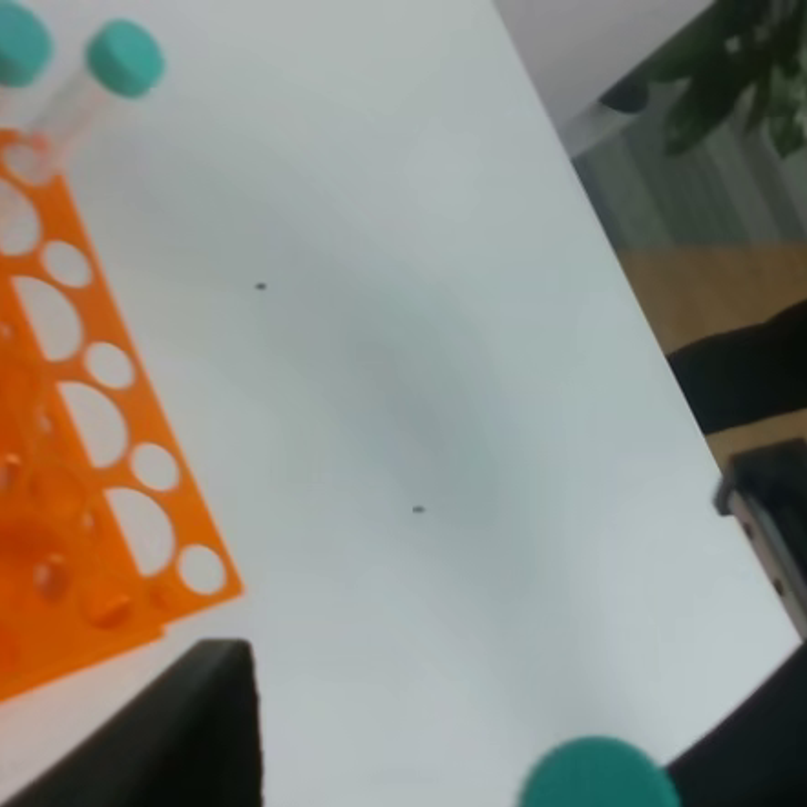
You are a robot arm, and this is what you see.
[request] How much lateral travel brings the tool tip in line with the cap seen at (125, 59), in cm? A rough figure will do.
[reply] 11 cm left.
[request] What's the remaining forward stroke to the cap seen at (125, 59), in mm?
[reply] 236 mm.
